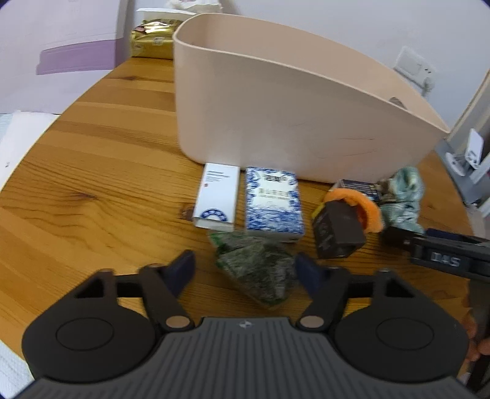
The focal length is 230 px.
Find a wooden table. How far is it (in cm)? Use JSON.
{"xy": [91, 190], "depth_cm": 17.9}
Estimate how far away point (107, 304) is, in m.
0.06
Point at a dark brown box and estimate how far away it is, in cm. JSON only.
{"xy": [337, 234], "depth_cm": 16.7}
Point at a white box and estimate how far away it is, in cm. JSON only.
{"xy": [218, 196], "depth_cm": 18.6}
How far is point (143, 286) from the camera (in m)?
0.08
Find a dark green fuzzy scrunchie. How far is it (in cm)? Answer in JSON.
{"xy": [257, 267], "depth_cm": 14.3}
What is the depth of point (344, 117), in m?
0.15
